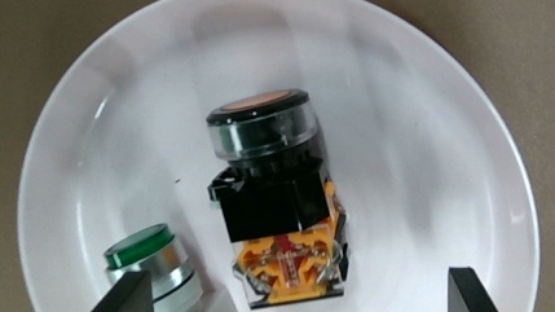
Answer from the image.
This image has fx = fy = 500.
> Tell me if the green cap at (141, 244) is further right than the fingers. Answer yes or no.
no
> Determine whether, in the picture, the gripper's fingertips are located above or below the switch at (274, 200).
below
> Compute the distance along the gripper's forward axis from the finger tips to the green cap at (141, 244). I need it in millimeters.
about 8 millimeters
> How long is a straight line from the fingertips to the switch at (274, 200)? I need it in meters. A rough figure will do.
about 0.03 meters
